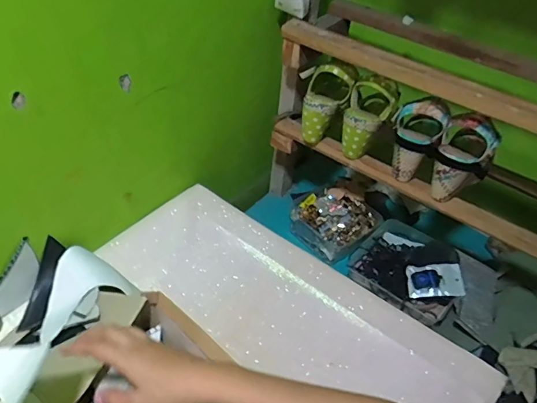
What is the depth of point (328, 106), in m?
0.776
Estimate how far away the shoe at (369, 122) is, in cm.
77.5
